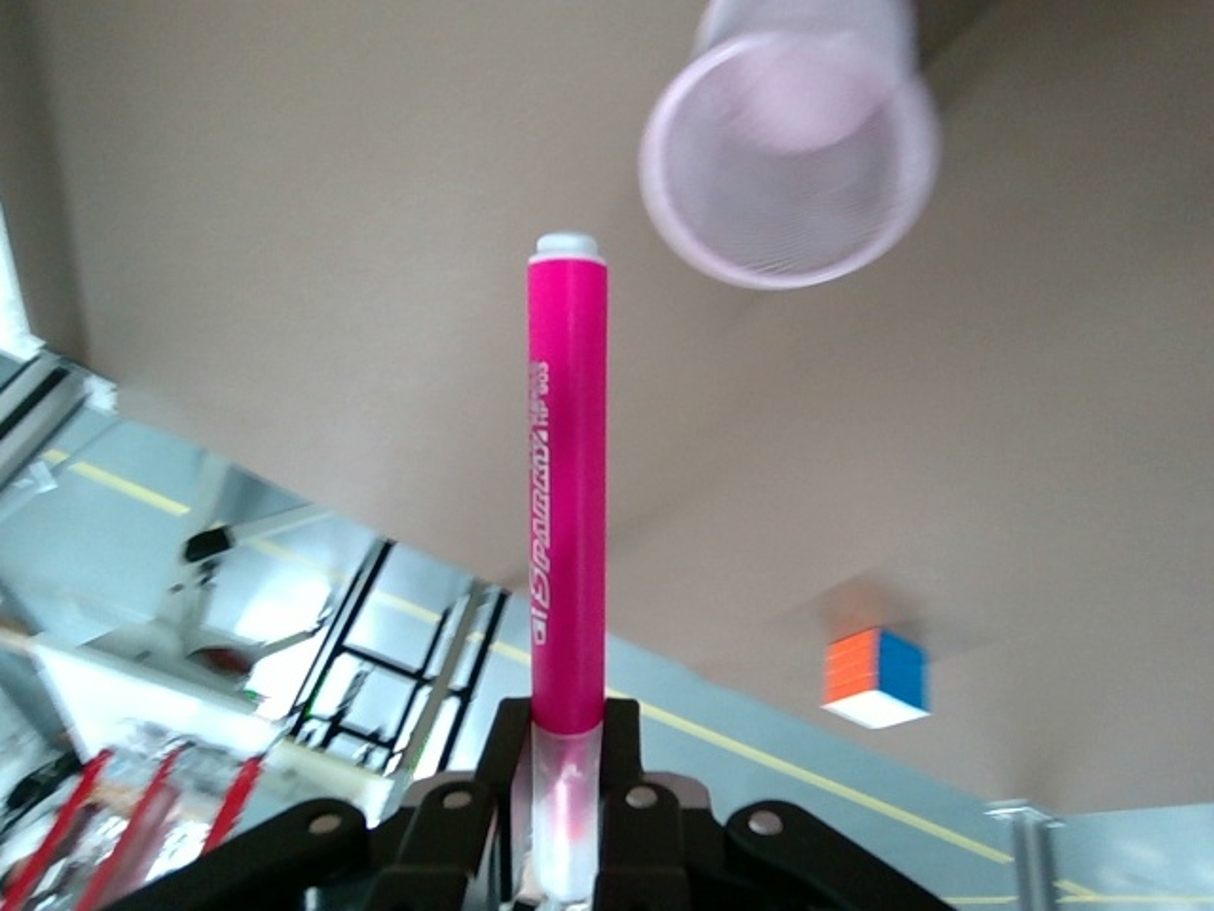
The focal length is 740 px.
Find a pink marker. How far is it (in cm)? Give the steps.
Pixel: (566, 274)
Edges: (530, 568), (604, 568)
Apparent size = 604 - 530 = 74 px
Real size ≈ 1.4 cm
Distance from the camera = focal length · real size / apparent size = 740 · 1.4 / 74 = 14.0 cm
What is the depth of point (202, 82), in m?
0.360
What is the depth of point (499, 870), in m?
0.125
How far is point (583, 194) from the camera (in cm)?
36.6
